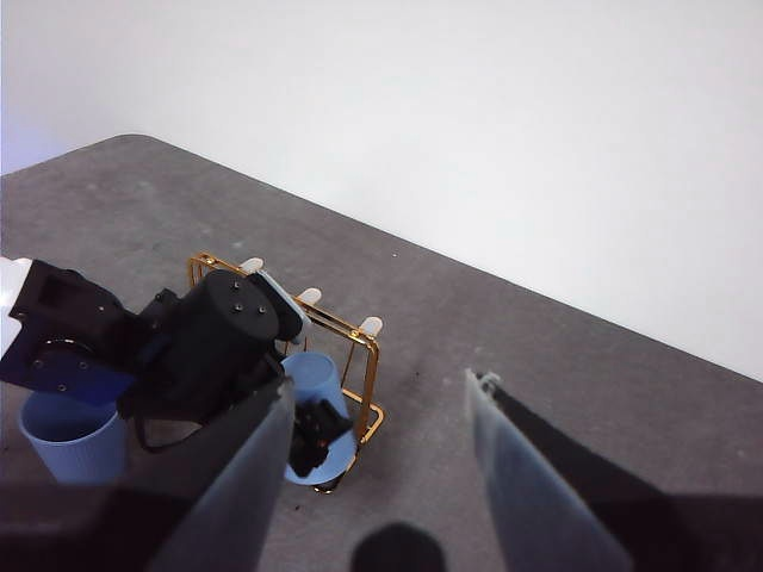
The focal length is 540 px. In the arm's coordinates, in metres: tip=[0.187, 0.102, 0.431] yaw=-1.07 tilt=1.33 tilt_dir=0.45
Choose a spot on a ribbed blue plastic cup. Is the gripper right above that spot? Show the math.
Ribbed blue plastic cup: at (69, 455)
Where the gripper would land: below the image
Error right in the image: about -0.210 m
Error up in the image: about 0.195 m
Image right, in the arm's axes = (cos(yaw), sin(yaw)) = (cos(-1.07), sin(-1.07)) = (0.480, -0.877)
Image up, in the arm's axes = (-sin(yaw), cos(yaw)) = (0.877, 0.480)
Move = error right * image right + error up * image up = -0.210 * (0.480, -0.877) + 0.195 * (0.877, 0.480) = (0.070, 0.278) m
Goal = tip + move = (0.187, 0.102) + (0.070, 0.278) = (0.257, 0.380) m
Length of the move = sqrt(0.070^2 + 0.278^2) = 0.287 m
Lined up (within 0.02 m)? 0.287 >= 0.02, so no
